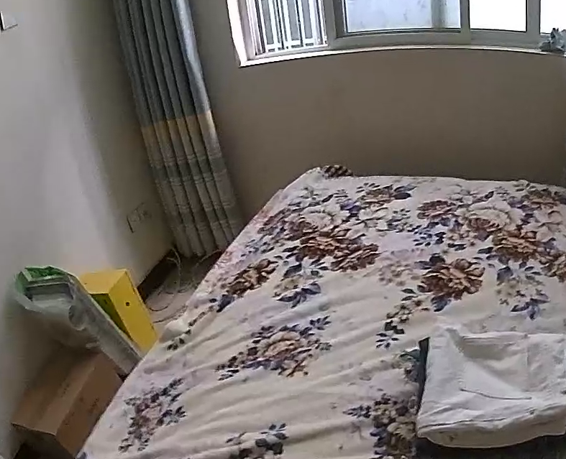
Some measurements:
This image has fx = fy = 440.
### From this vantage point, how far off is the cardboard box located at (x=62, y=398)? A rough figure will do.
5 ft

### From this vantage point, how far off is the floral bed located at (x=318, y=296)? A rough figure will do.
4 ft

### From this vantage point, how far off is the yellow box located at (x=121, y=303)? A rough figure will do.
6 ft

